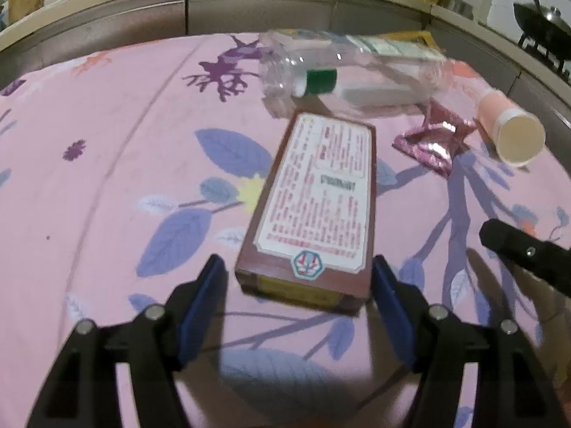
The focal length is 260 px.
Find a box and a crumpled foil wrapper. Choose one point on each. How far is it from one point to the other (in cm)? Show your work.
Box: at (318, 206), depth ≈ 12.6 cm
Crumpled foil wrapper: at (434, 138), depth ≈ 19.2 cm
Difference across the image ≈ 11.7 cm
Depth difference = 19.2 - 12.6 = 6.6 cm
Total distance = √(difference across the image² + depth difference²) = √(11.7² + 6.6²) = 13.4 cm
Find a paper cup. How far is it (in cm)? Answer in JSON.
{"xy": [511, 127], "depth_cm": 18.8}
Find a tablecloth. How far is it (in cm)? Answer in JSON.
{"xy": [101, 184], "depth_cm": 14.3}
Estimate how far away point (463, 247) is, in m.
0.148
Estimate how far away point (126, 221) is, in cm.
13.1
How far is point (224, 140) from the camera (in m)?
0.181
